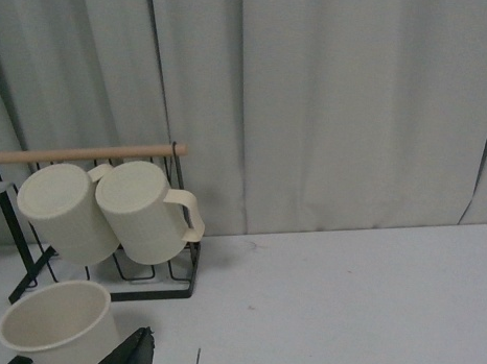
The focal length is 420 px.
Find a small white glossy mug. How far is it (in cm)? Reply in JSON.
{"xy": [56, 197], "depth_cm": 42.2}
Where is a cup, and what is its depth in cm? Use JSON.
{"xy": [59, 330], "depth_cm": 41.8}
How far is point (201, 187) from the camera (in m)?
0.592
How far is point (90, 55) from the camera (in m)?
0.477
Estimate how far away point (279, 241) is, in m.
0.639
